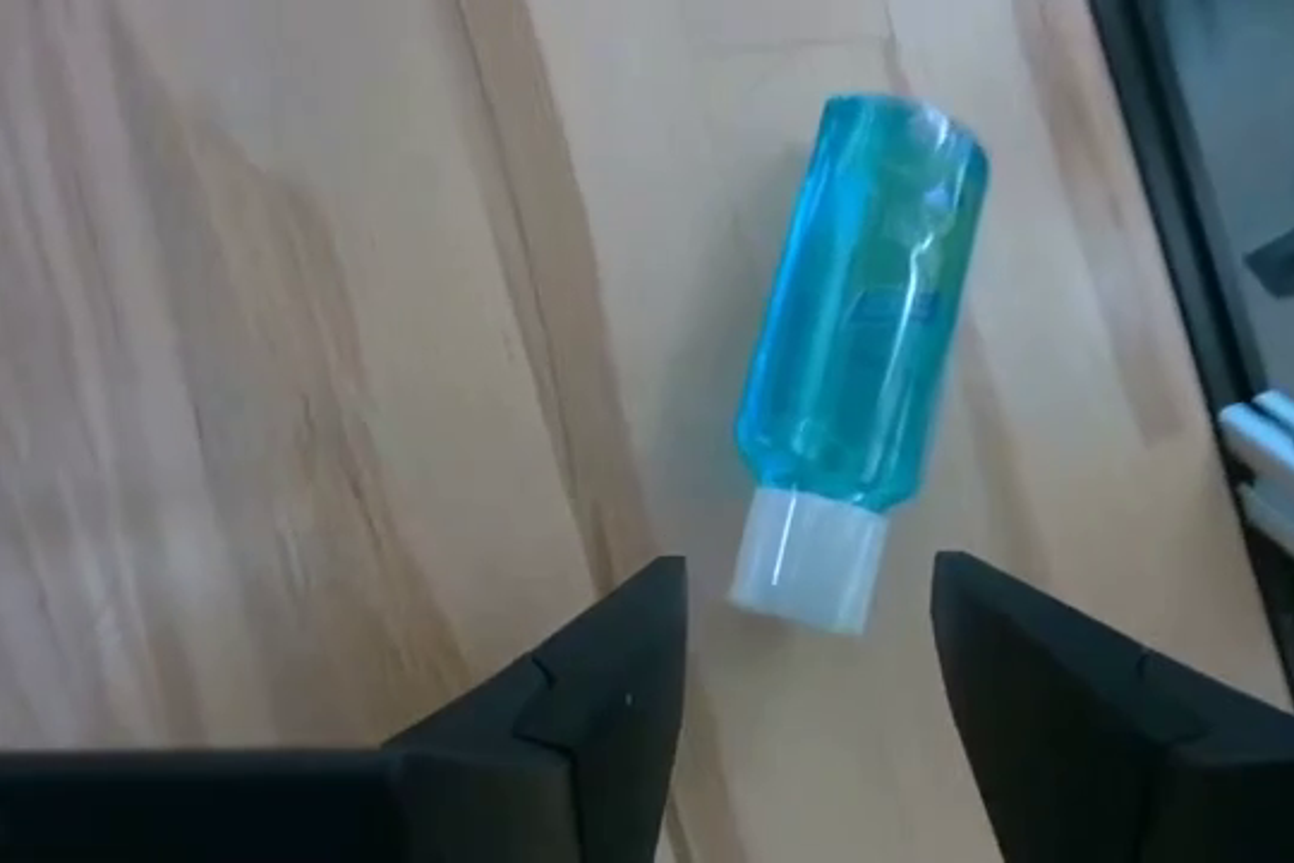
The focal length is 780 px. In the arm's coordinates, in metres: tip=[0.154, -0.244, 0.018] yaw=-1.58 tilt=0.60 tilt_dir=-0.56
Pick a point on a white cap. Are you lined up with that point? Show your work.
White cap: at (808, 554)
Going straight down, the gripper lands at: (788, 572)
Error right in the image ≈ 0.004 m
Error up in the image ≈ 0.002 m
Image right, in the arm's axes = (cos(yaw), sin(yaw)) = (cos(-1.58), sin(-1.58)) = (-0.009, -1.000)
Image up, in the arm's axes = (-sin(yaw), cos(yaw)) = (1.000, -0.009)
Move = error right × image right + error up × image up = 0.004 × (-0.009, -1.000) + 0.002 × (1.000, -0.009) = (0.002, -0.004) m
New position = tip + move = (0.154, -0.244) + (0.002, -0.004) = (0.156, -0.248) m
Length of the move = √(0.002² + (-0.004)²) = 0.004 m
Lined up (within 0.02 m)? 0.004 < 0.02, so yes
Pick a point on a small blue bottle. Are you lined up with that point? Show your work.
Small blue bottle: at (842, 394)
Going straight down, the gripper lands at: (788, 572)
Error right in the image ≈ 0.008 m
Error up in the image ≈ 0.027 m
Image right, in the arm's axes = (cos(yaw), sin(yaw)) = (cos(-1.58), sin(-1.58)) = (-0.009, -1.000)
Image up, in the arm's axes = (-sin(yaw), cos(yaw)) = (1.000, -0.009)
Move = error right × image right + error up × image up = 0.008 × (-0.009, -1.000) + 0.027 × (1.000, -0.009) = (0.027, -0.008) m
New position = tip + move = (0.154, -0.244) + (0.027, -0.008) = (0.181, -0.252) m
Length of the move = √(0.027² + (-0.008)²) = 0.028 m
Lined up (within 0.02 m)? 0.028 ≥ 0.02, so no
